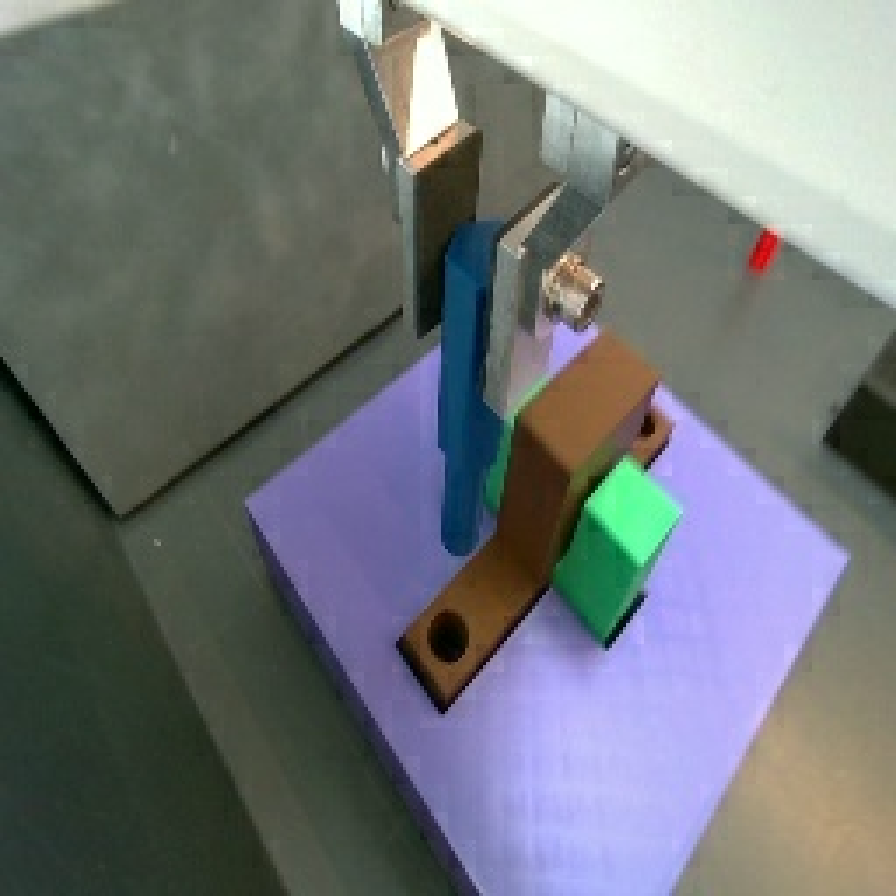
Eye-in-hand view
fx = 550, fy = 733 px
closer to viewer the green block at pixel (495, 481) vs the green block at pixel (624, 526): the green block at pixel (624, 526)
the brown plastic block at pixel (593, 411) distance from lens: 22cm
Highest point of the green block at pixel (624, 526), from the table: 11cm
